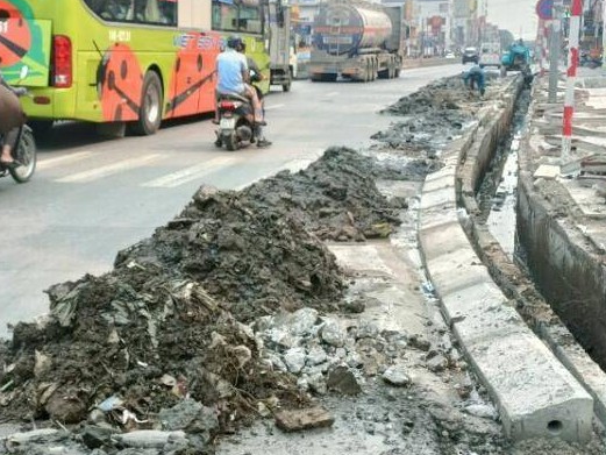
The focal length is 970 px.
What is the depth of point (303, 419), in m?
4.020
